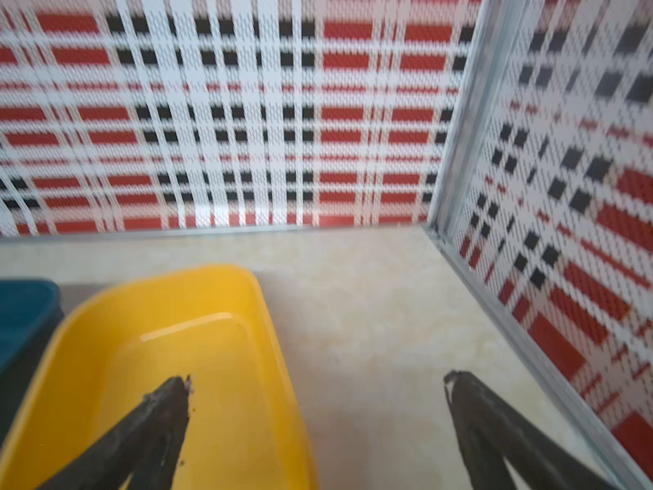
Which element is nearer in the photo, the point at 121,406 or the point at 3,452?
the point at 3,452

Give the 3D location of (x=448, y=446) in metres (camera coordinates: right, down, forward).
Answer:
(0.100, 0.156, 0.234)

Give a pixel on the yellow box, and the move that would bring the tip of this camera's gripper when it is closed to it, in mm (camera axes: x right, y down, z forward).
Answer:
(176, 339), offset (-159, 46, 195)

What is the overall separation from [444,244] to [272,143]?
0.357m

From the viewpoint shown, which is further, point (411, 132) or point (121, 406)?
point (411, 132)

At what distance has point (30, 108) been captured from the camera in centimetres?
37.9

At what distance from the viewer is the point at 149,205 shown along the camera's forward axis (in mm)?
486

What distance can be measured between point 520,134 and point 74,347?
558 millimetres

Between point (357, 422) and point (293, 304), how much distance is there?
0.485ft

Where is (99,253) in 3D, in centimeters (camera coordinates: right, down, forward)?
(-35.4, 1.2, 41.1)

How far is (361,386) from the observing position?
0.883 feet

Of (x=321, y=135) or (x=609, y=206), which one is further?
(x=321, y=135)

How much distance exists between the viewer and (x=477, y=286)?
1.468 ft

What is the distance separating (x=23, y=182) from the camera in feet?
1.418

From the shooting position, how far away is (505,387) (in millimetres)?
279

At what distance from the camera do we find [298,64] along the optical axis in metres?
0.398

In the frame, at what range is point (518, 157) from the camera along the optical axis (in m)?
0.390

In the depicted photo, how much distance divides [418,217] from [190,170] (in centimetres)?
43.1
